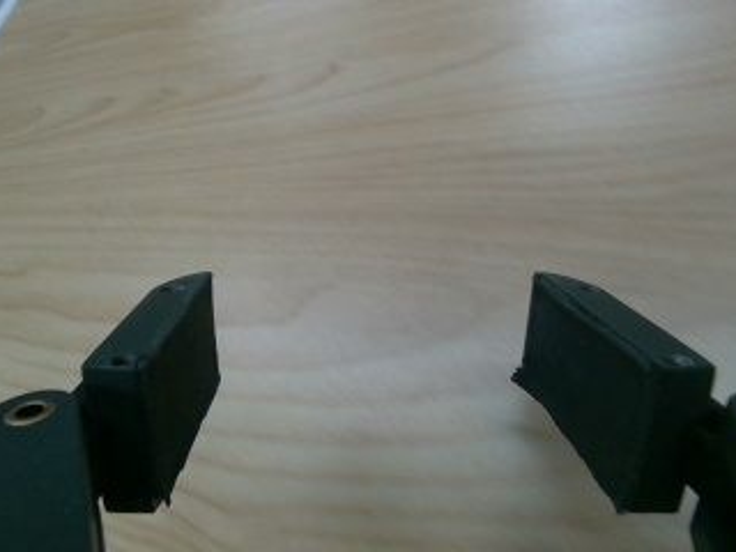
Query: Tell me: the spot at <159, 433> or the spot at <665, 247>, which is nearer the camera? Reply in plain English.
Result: The spot at <159, 433> is nearer the lens.
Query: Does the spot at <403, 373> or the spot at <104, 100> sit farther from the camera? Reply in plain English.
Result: The spot at <104, 100> lies farther out.
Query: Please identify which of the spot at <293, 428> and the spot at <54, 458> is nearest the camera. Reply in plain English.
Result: The spot at <54, 458>, I think.
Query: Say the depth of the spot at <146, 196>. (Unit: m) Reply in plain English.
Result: That's 0.197 m.
